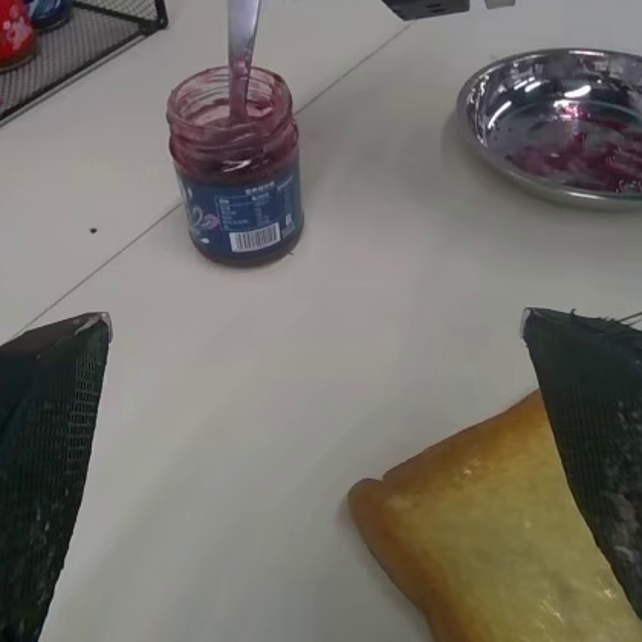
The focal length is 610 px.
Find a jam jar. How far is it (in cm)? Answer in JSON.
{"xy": [233, 168], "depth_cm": 25.1}
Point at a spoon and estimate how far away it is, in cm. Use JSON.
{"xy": [243, 37], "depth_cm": 25.0}
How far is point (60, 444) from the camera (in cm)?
7.8
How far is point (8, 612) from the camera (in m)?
0.064
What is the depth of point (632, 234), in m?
0.288
